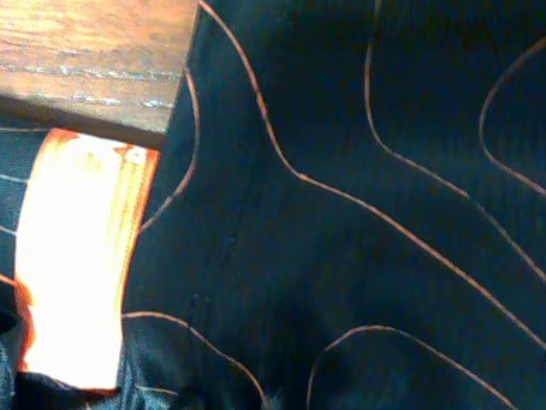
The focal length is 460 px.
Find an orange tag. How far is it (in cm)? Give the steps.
Pixel: (91, 176)
Endpoints: (53, 377), (97, 138)
Size in the image = √((97 - 53)² + (377 - 138)²) = 243 px
True size ≈ 5.4 cm
Distance from the camera = focal length · true size / size in the image = 460 · 5.4 / 243 = 10.2 cm
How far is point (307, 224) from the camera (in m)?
0.095
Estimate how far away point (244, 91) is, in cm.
9.4
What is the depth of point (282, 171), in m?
0.094
